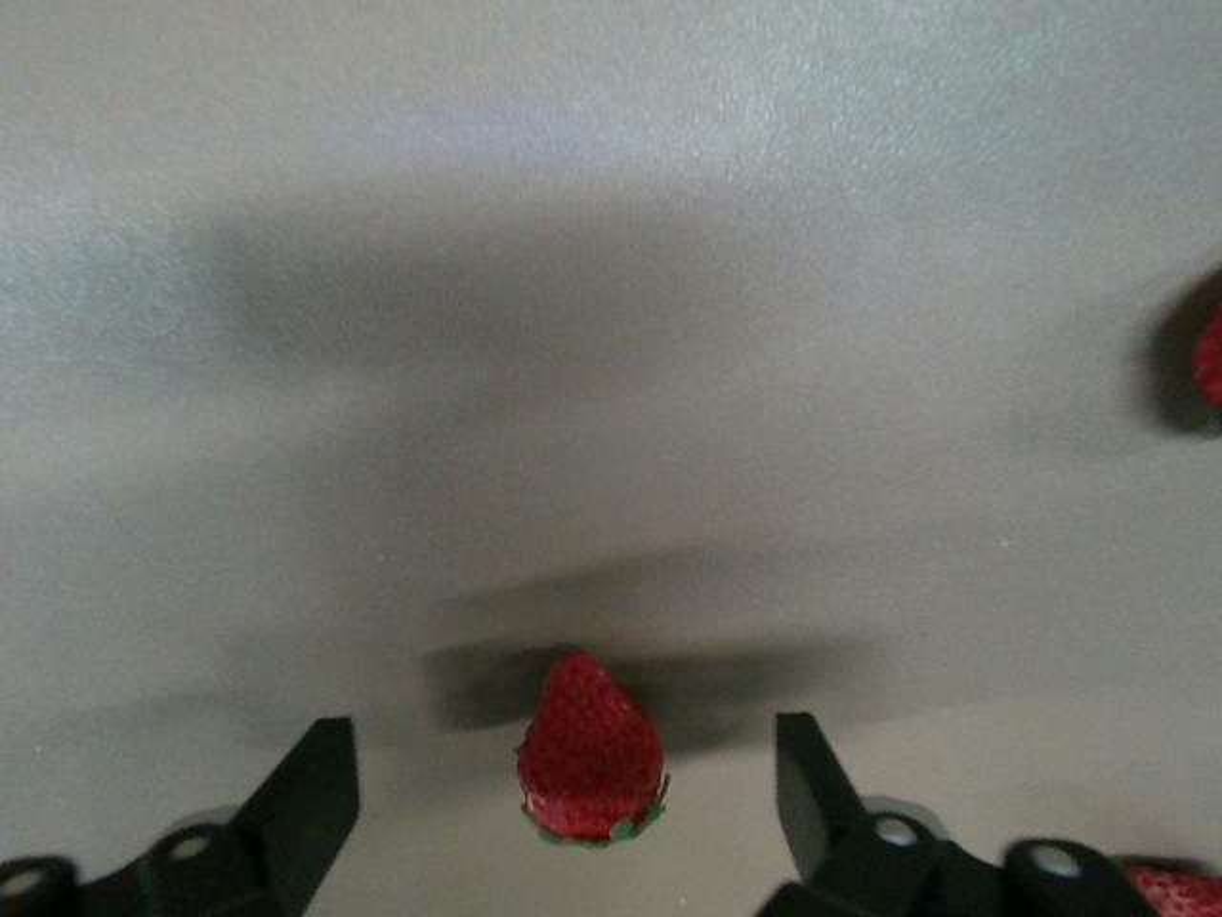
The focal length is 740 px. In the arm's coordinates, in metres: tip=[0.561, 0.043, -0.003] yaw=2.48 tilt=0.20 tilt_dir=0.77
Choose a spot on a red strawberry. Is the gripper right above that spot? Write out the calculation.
Red strawberry: pixel (592, 751)
Going straight down, the gripper lands at: (567, 730)
Offset right in the image: about 0.006 m
Offset up in the image: about 0.006 m (measured parallel to the ground, though from here the point appears below the landing spot)
Image right, in the arm's axes = (cos(yaw), sin(yaw)) = (cos(2.48), sin(2.48)) = (-0.789, 0.614)
Image up, in the arm's axes = (-sin(yaw), cos(yaw)) = (-0.614, -0.789)
Move = offset right * image right + offset up * image up = 0.006 * (-0.789, 0.614) + 0.006 * (-0.614, -0.789) = (-0.008, -0.001) m
Target = tip + move = (0.561, 0.043) + (-0.008, -0.001) = (0.553, 0.042) m
Length of the move = sqrt((-0.008)^2 + (-0.001)^2) = 0.008 m
Lined up (within 0.02 m)? 0.008 < 0.02, so yes
